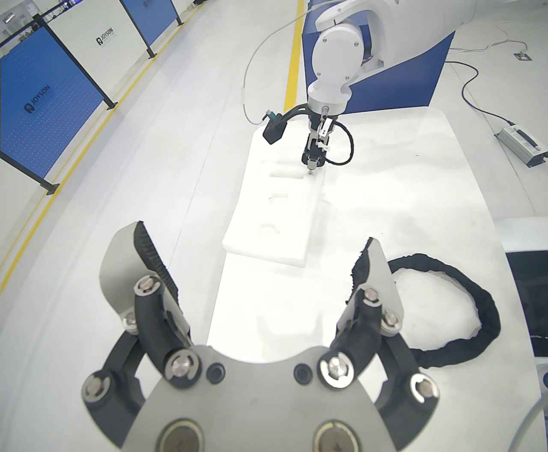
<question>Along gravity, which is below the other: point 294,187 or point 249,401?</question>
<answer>point 294,187</answer>
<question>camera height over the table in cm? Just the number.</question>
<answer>45.0</answer>
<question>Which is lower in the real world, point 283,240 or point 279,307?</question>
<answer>point 279,307</answer>
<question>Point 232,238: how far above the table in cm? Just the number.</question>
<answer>4.0</answer>
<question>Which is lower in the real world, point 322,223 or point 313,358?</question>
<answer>point 322,223</answer>
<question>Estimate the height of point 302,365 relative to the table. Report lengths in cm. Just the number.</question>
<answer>37.6</answer>
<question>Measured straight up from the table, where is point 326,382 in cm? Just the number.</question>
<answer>37.9</answer>
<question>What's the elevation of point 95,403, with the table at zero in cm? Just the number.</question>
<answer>38.8</answer>
